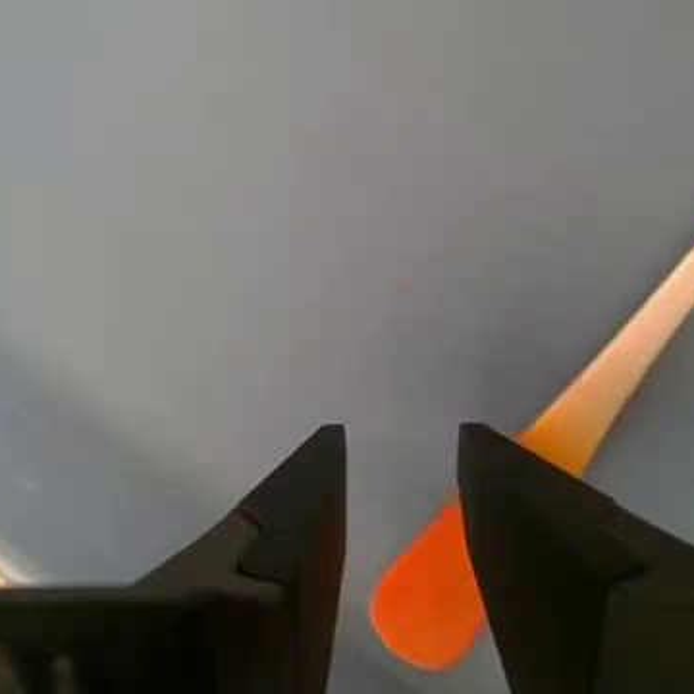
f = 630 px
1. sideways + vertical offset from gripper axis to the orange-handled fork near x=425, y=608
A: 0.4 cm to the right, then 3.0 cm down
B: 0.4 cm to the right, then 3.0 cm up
A
